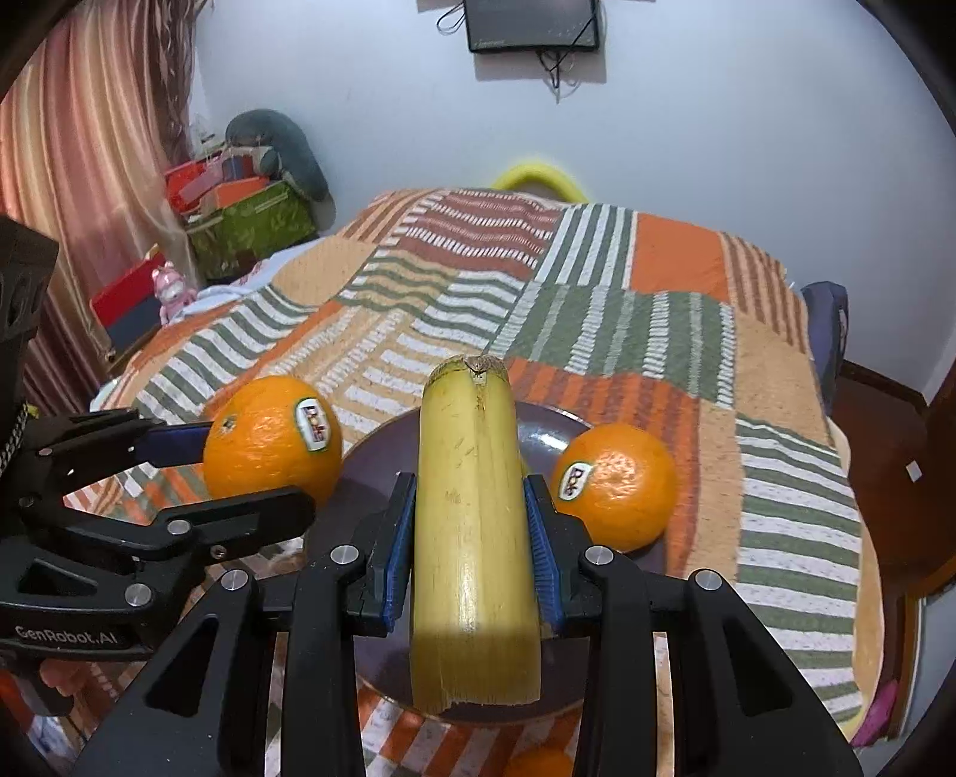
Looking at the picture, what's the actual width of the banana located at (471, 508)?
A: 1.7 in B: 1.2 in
B

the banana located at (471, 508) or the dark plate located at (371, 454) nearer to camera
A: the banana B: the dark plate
A

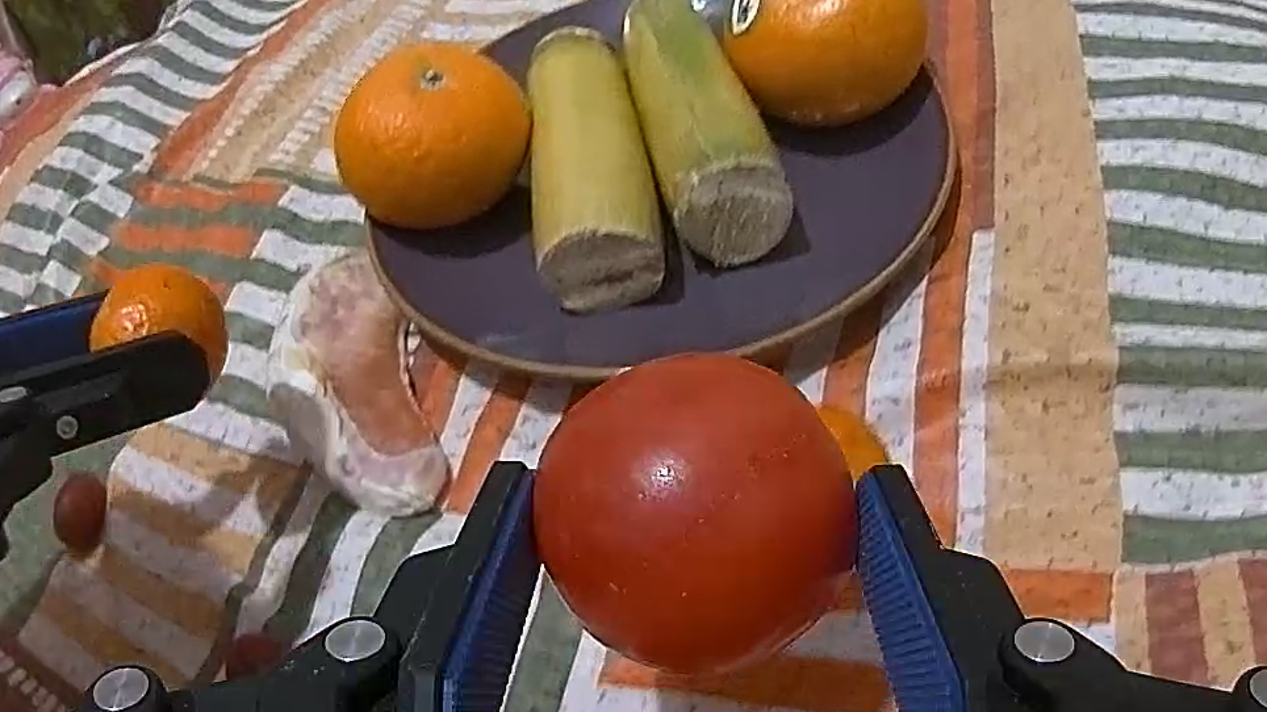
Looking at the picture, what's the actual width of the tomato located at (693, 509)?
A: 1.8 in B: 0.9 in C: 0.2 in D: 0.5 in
A

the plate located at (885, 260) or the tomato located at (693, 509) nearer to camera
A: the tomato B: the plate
A

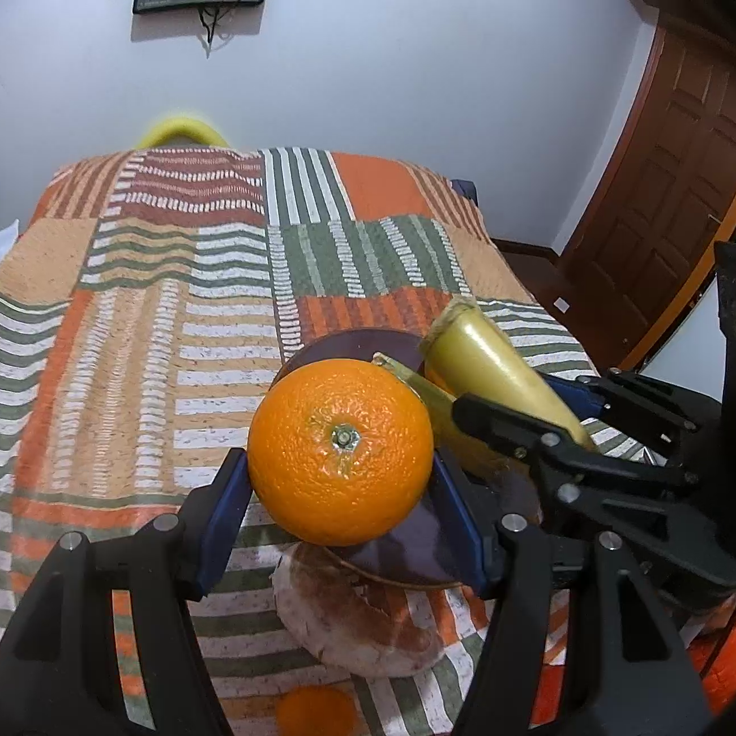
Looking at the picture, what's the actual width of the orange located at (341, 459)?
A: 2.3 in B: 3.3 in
A

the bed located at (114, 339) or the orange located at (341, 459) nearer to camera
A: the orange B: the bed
A

